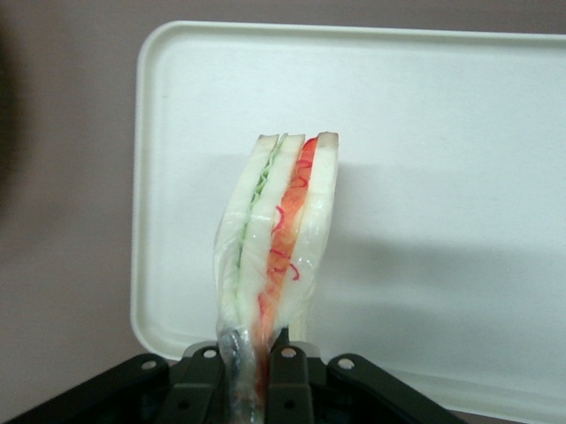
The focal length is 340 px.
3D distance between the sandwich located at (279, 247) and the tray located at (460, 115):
0.179 m
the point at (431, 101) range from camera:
0.238 m
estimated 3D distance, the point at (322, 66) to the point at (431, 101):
0.080 m
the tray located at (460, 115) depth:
0.237 m
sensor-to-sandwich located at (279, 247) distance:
0.137 m
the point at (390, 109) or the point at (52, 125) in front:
The point at (390, 109)
